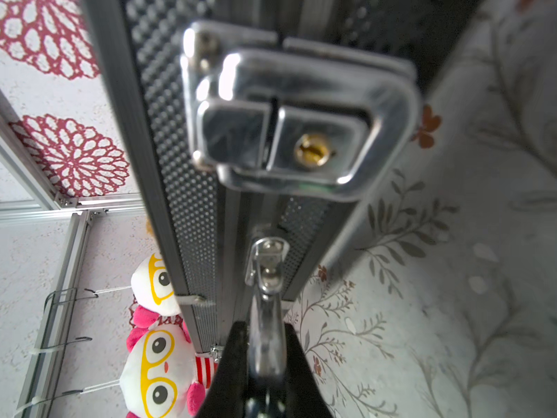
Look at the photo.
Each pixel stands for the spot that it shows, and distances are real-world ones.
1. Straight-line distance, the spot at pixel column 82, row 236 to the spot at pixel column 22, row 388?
Around 0.252 meters
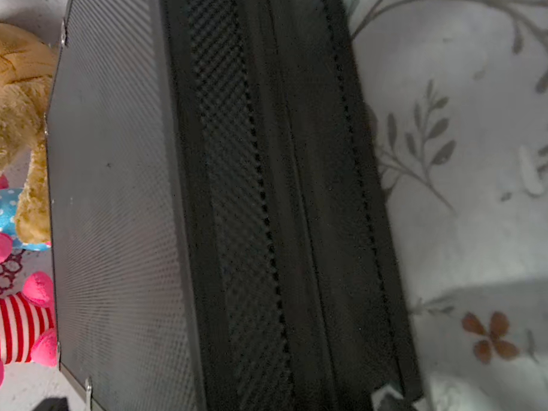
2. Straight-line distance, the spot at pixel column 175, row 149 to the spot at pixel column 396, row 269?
Around 0.071 meters
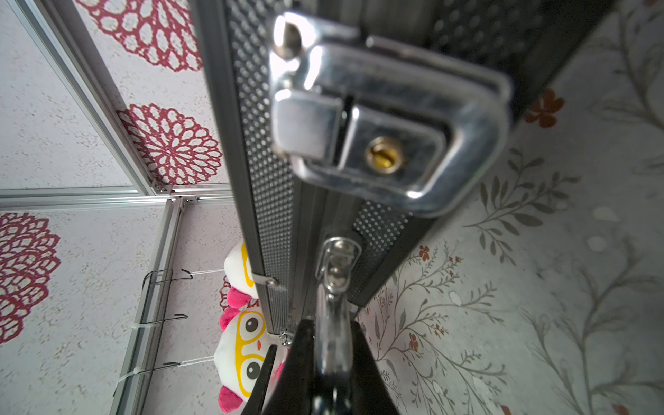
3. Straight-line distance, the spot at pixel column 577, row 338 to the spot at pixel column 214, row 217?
Around 0.619 meters
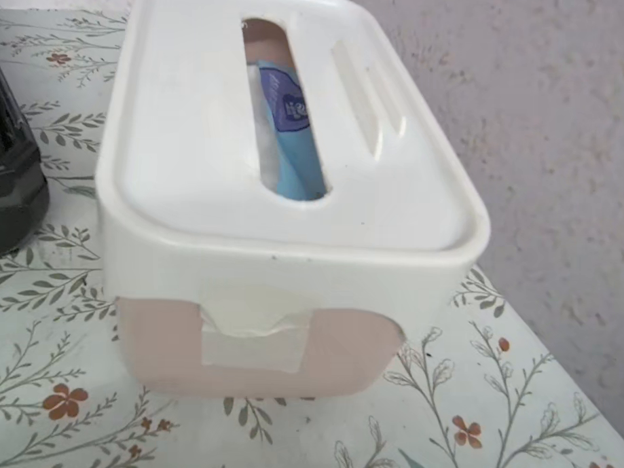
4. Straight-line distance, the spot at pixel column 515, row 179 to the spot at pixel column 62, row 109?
Around 0.298 meters
